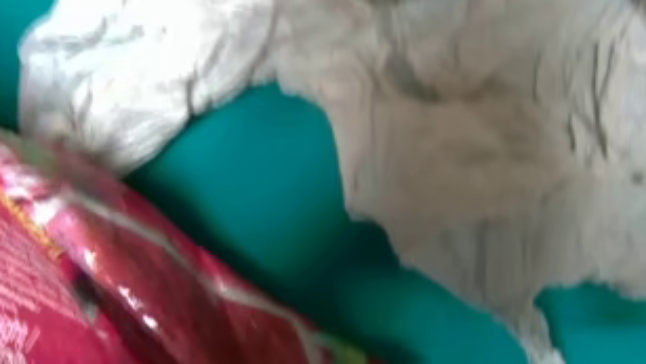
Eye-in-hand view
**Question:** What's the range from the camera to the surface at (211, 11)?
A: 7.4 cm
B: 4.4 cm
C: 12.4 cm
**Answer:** C

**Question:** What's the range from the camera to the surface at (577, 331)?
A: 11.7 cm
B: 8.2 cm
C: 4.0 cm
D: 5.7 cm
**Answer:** A

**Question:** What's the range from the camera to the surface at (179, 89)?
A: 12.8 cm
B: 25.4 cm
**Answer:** A

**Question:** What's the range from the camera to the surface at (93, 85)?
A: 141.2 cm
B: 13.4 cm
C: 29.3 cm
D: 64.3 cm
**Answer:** B

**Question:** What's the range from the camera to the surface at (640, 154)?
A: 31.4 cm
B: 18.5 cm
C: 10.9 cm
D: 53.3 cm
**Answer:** C

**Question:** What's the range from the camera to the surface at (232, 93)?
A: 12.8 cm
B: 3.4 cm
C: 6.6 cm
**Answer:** A

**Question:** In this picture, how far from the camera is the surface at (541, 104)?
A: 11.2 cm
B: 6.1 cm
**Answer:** A

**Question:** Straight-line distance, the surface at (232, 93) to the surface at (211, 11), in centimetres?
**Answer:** 1.5 cm

